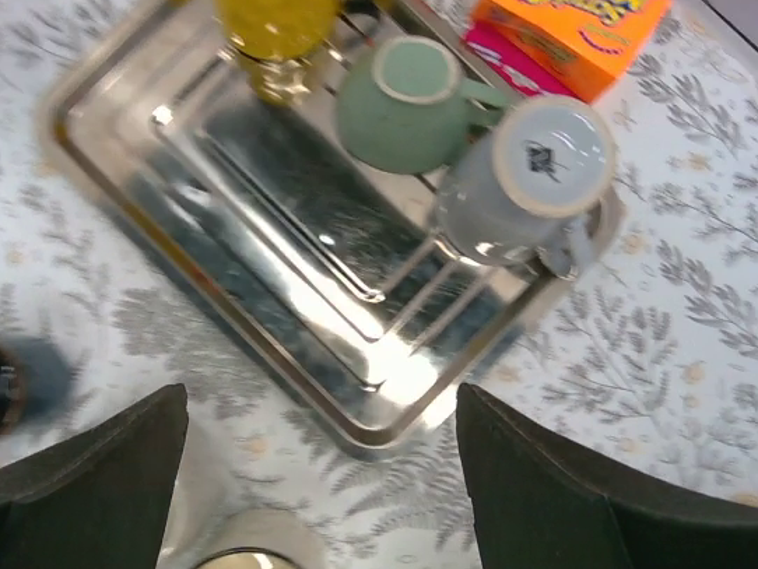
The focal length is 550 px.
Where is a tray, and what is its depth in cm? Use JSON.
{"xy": [319, 253], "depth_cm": 38.1}
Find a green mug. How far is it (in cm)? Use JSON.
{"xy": [410, 108], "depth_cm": 32.5}
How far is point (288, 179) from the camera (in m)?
0.383
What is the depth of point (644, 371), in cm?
37.8
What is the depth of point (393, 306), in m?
0.379
